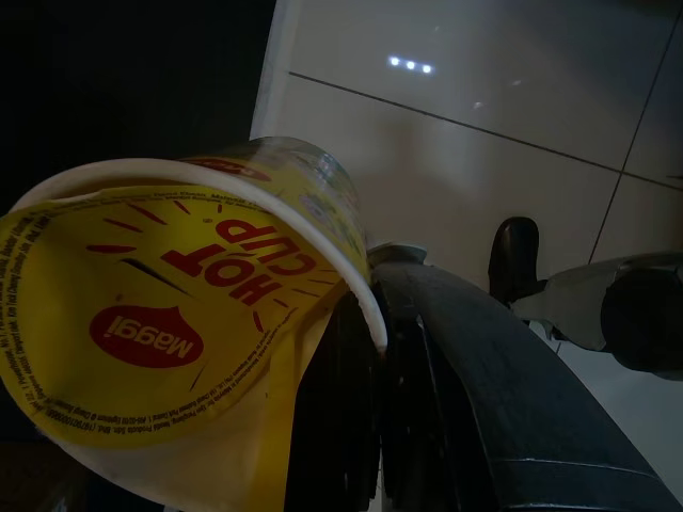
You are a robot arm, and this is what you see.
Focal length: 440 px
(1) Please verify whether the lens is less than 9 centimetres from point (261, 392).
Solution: no
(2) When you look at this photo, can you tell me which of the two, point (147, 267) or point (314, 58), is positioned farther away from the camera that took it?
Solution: point (314, 58)
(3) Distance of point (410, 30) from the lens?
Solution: 65.3 centimetres
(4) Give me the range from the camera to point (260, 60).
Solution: 65.9 centimetres
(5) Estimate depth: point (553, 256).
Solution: 73.8 centimetres
